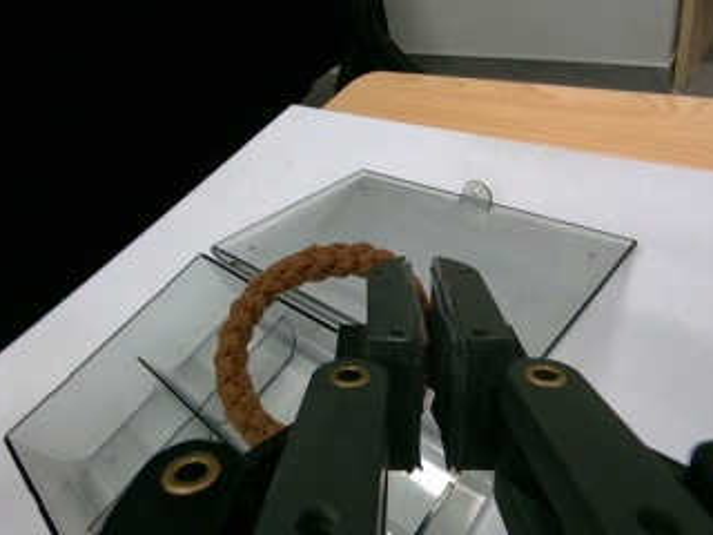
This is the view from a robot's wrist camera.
[request] checking depth order, the surface at [186, 339] or the surface at [16, 449] nearer the camera?
[reply] surface at [16, 449]
[request] At what distance from the camera does the surface at [217, 268] appear, in centimetres? Number only.
[reply] 25.8
[request] What distance is the surface at [506, 63] from the camera at, in centimetres? Number only.
[reply] 140.5
[request] how far away is the surface at [379, 39] from the camera in this shot
I need it in centimetres. Number only.
[reply] 124.5
